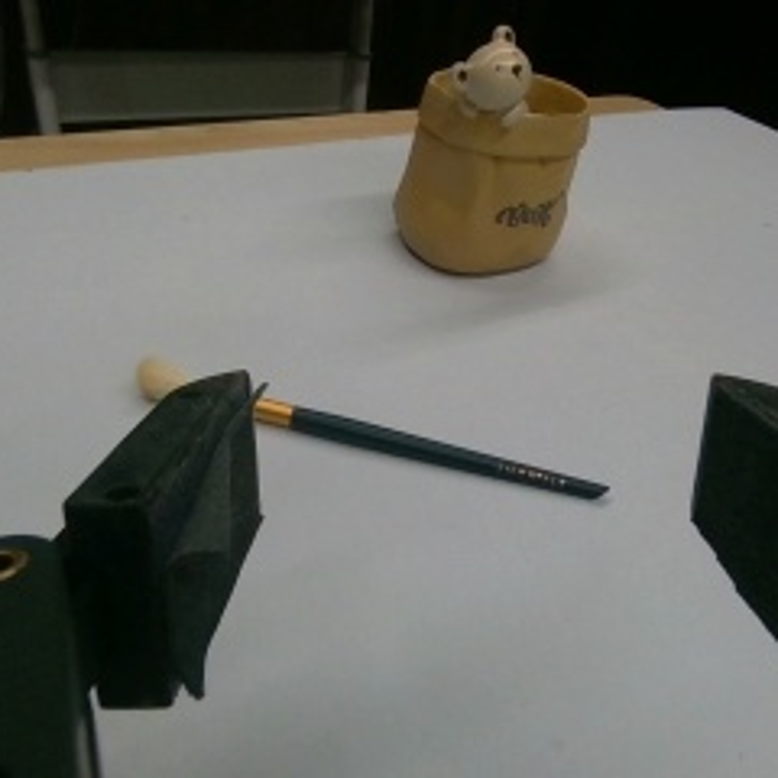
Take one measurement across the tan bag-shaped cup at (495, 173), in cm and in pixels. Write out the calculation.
Actual span ≈ 7.2 cm
Edges: (414, 152), (564, 191)
Span in the image = √((564 - 414)² + (191 - 152)²) = 155 px
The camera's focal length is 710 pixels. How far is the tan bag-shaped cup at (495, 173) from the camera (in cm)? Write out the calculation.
Distance from the camera = focal length × actual span / span in the image = 710 × 7.2 / 155 = 33.0 cm
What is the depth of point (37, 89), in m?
1.464
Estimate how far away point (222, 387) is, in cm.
9.4
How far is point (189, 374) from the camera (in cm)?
25.9
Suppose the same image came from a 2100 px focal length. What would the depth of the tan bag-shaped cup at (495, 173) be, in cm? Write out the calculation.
Distance from the camera = focal length × actual span / span in the image = 2100 × 7.2 / 155 = 97.5 cm
